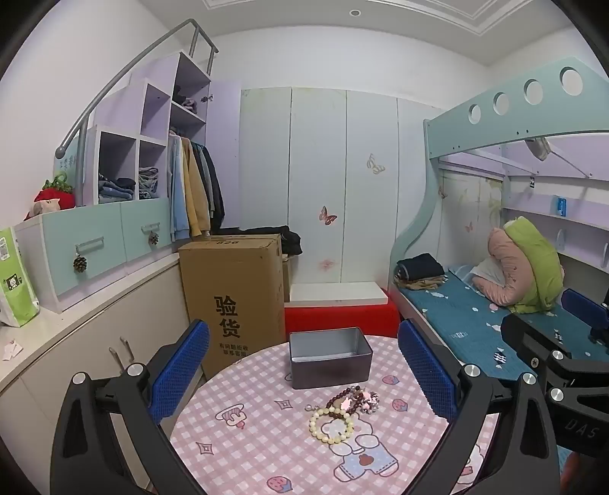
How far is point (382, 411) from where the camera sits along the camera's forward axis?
31.5 cm

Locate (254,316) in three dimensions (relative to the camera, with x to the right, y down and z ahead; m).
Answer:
(-0.237, 0.283, 1.050)

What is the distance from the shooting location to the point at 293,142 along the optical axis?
60.94 inches

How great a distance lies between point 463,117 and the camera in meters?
0.978

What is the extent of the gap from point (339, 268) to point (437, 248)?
84.2 cm

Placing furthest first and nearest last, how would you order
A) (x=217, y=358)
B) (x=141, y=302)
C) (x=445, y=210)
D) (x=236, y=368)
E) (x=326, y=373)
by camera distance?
(x=445, y=210) → (x=217, y=358) → (x=141, y=302) → (x=236, y=368) → (x=326, y=373)

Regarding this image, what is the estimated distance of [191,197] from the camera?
111.2 cm

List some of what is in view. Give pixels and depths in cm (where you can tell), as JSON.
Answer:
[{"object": "round counter", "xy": [267, 438], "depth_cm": 26.9}, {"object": "bunk bed", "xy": [495, 328], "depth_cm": 91.6}, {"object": "tall cardboard box", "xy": [232, 293], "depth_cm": 101.9}, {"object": "dark red bead strand", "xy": [345, 398]}, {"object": "pale beaded bracelet", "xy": [331, 427]}, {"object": "open grey metal tin", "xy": [329, 360], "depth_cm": 36.9}]

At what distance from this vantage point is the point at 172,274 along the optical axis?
0.960 metres

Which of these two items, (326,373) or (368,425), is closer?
(368,425)

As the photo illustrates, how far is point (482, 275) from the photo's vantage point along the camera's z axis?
132.9 cm

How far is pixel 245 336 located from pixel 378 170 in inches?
55.48

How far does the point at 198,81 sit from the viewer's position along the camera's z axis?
1245mm

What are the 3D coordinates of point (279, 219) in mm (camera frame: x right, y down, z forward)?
(-190, -255, 1685)

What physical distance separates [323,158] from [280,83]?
0.696 meters

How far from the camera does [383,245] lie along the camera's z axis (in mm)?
1731

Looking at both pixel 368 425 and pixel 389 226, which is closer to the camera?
pixel 368 425

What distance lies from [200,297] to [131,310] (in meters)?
0.399
